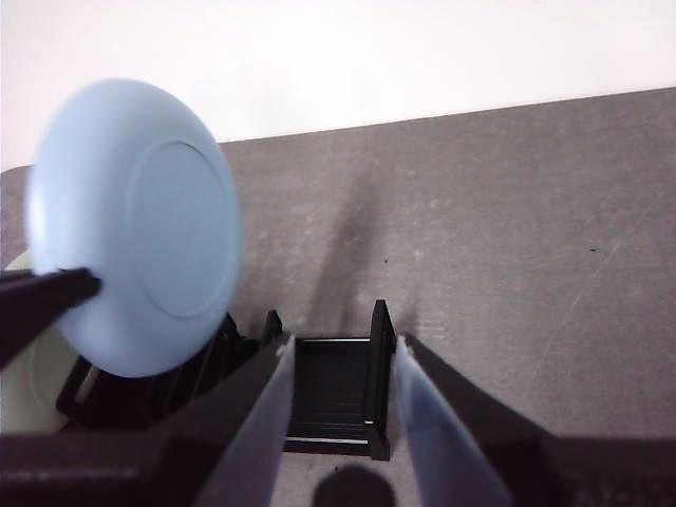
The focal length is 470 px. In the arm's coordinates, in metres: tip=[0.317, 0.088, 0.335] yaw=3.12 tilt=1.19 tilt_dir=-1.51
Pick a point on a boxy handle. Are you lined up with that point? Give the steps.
Boxy handle: at (333, 391)
Spot straight below the gripper: below the picture
Error right in the picture ≈ -0.070 m
Error up in the picture ≈ 0.166 m
Picture right, in the arm's axes = (cos(yaw), sin(yaw)) = (cos(3.12), sin(3.12)) = (-1.000, 0.022)
Picture up, in the arm's axes = (-sin(yaw), cos(yaw)) = (-0.022, -1.000)
Move = error right × picture right + error up × picture up = -0.070 × (-1.000, 0.022) + 0.166 × (-0.022, -1.000) = (0.066, -0.168) m
Target = tip + move = (0.317, 0.088) + (0.066, -0.168) = (0.383, -0.080) m
Length of the move = √(0.066² + (-0.168)²) = 0.180 m
Lined up (within 0.02 m)? 0.180 ≥ 0.02, so no
